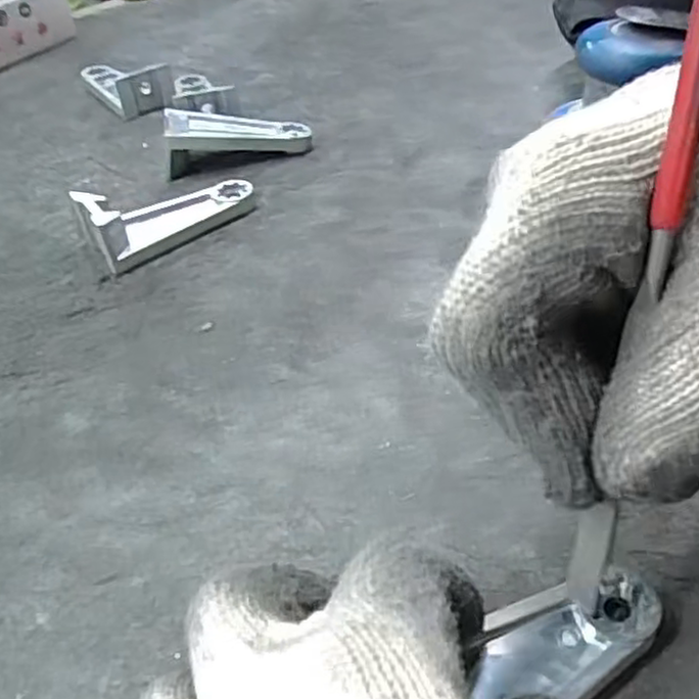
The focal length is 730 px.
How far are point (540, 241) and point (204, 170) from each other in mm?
360

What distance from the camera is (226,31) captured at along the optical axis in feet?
2.277

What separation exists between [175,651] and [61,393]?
0.137m

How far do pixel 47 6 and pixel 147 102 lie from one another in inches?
8.07

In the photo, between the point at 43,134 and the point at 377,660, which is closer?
the point at 377,660

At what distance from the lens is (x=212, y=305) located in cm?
36.4

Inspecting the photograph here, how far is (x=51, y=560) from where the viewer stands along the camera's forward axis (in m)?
0.260

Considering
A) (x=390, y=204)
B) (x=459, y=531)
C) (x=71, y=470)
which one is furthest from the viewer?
(x=390, y=204)

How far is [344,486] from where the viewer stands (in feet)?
0.895

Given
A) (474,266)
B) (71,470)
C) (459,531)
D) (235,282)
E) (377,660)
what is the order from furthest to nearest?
(235,282) → (71,470) → (459,531) → (474,266) → (377,660)

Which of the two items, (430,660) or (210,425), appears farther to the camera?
(210,425)

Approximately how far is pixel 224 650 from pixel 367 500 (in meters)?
0.105

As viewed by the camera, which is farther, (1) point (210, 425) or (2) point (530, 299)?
(1) point (210, 425)

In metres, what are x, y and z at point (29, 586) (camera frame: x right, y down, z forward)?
(-0.105, 0.077, 0.254)

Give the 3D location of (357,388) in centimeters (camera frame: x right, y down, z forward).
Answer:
(0.4, 1.6, 31.2)

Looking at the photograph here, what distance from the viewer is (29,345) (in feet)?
1.160

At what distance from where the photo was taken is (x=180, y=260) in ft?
1.315

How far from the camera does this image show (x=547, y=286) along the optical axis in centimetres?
15.5

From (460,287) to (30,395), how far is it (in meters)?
0.231

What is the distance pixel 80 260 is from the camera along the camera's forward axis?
1.335 feet

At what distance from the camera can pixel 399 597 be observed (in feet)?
0.525

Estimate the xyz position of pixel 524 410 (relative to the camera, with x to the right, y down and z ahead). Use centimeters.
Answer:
(4.0, 1.4, 16.6)

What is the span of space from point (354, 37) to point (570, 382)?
0.582 metres
